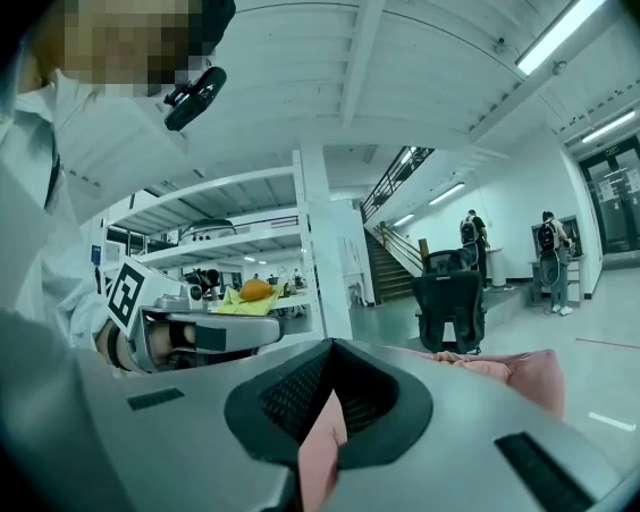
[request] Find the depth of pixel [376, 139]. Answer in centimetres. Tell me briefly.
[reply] Pixel [376, 139] has a depth from the camera of 173.7 cm.
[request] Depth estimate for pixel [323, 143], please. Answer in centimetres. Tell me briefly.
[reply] In this image, the depth of pixel [323, 143] is roughly 171.8 cm.
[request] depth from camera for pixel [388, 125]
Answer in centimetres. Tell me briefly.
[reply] The range from the camera to pixel [388, 125] is 170.9 cm.
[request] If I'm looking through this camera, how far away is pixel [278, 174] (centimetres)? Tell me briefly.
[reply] The camera is separated from pixel [278, 174] by 108.0 cm.
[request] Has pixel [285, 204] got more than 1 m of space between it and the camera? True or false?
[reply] true
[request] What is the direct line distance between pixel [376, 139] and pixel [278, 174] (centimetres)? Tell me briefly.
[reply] Measured in 3D, the distance from pixel [376, 139] to pixel [278, 174] is 141.5 cm.
